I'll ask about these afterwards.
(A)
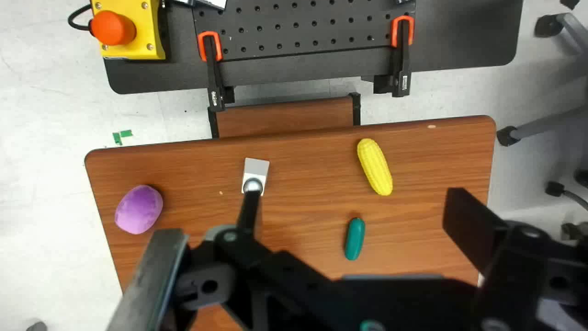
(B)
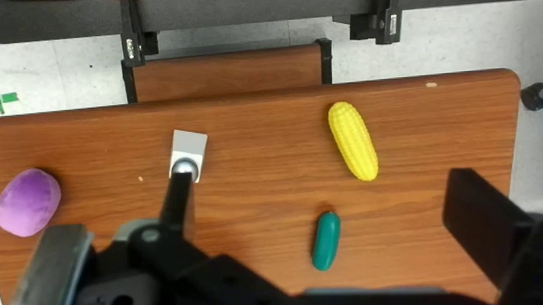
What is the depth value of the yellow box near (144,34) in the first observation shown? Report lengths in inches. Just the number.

16.7

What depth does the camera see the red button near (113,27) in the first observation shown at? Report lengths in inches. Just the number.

15.5

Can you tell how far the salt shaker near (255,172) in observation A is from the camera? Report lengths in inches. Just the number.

17.7

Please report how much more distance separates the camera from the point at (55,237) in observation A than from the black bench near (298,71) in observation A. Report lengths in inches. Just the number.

33.8

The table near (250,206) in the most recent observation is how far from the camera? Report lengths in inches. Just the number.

20.6

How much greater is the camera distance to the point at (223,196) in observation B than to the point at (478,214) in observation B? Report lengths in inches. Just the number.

14.4

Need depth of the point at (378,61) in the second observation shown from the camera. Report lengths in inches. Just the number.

50.2

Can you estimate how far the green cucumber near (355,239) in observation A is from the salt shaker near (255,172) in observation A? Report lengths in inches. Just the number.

7.6

